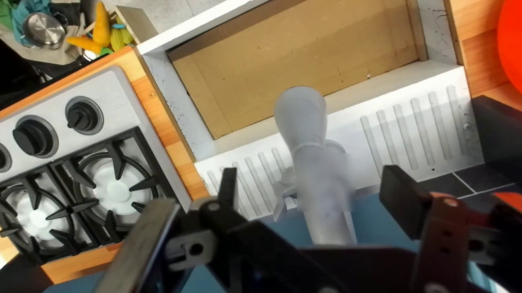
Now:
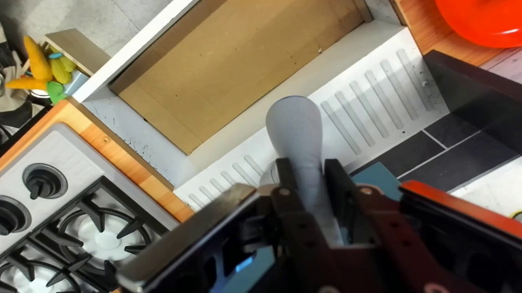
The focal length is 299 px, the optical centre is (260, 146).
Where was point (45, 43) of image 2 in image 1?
[114, 13]
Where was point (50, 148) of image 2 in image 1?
[101, 86]
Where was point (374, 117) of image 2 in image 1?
[407, 145]
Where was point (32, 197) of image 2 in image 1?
[68, 125]
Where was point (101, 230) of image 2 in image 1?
[117, 178]
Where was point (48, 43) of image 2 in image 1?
[116, 14]
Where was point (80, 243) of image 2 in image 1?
[94, 185]
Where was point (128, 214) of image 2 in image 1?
[147, 170]
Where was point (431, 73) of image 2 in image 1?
[475, 117]
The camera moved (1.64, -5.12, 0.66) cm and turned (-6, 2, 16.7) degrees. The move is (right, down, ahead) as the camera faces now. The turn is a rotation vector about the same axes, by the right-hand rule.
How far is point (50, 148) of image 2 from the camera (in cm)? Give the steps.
In image 1: (101, 86)
Lens distortion: small
With the camera's turn undone = (101, 86) rotated by (6, -2, -16.7) degrees = (69, 104)
Disparity in y = 104 - 148 = -44 px
Pixels from centre = 104 - 146 = -42 px
Depth = (focal length * move down - pixels from centre * move ahead) / disparity = (299 * (-5.12) - (-42) * 0.66) / (-44) = (-1530.88 - (-27.72)) / (-44) = -1503.16 / (-44) = 34.2 cm
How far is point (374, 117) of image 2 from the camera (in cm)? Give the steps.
In image 1: (407, 145)
Lens distortion: small
With the camera's turn undone = (407, 145) rotated by (6, -2, -16.7) degrees = (385, 74)
Disparity in y = 74 - 117 = -43 px
Pixels from centre = 74 - 146 = -72 px
Depth = (focal length * move down - pixels from centre * move ahead) / disparity = (299 * (-5.12) - (-72) * 0.66) / (-43) = (-1530.88 - (-47.52)) / (-43) = -1483.36 / (-43) = 34.5 cm
